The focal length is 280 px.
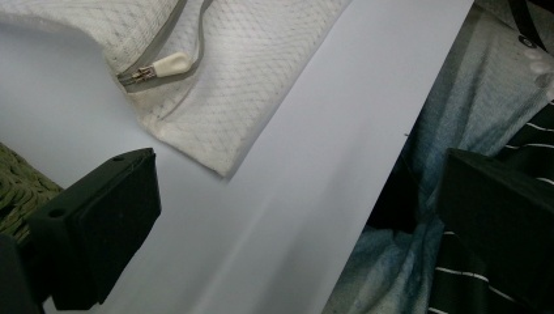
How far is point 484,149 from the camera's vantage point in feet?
0.862

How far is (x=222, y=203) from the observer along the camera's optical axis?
15.4 centimetres

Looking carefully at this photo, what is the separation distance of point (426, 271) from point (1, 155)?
0.268 meters

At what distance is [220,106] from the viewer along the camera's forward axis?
17.5 centimetres

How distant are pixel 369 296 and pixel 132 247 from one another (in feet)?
0.582

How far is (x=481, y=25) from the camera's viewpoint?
281mm

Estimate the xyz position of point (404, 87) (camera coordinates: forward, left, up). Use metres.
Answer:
(0.193, -0.087, 0.048)

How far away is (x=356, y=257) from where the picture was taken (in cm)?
22.1

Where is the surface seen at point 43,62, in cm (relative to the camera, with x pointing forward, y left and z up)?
(17.7, 14.7, 6.0)

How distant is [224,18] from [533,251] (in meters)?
0.205

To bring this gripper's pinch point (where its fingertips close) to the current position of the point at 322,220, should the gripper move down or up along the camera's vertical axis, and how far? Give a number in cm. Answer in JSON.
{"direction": "down", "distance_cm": 3.3}

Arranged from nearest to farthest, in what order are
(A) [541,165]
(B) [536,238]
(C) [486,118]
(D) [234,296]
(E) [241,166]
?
1. (B) [536,238]
2. (D) [234,296]
3. (E) [241,166]
4. (A) [541,165]
5. (C) [486,118]

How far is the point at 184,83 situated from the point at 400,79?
0.474 ft

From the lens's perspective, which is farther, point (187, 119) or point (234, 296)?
point (187, 119)

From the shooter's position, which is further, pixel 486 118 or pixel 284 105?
pixel 486 118

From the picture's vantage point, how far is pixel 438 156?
281 mm

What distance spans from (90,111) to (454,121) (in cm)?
30.0

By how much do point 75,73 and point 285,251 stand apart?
0.549ft

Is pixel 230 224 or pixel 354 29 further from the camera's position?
pixel 354 29

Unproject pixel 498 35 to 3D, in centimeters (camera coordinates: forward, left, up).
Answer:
(27.6, -21.7, 11.9)

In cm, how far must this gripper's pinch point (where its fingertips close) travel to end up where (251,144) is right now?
6.2

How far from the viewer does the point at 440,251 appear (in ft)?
0.674

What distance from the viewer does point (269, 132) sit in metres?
0.172

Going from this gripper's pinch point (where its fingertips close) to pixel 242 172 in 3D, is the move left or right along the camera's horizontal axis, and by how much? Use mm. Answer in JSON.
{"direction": "left", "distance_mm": 30}

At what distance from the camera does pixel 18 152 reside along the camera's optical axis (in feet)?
0.507

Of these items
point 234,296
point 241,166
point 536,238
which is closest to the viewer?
point 536,238

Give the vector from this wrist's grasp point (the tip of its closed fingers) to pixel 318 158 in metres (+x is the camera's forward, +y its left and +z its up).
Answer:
(0.057, -0.014, 0.001)
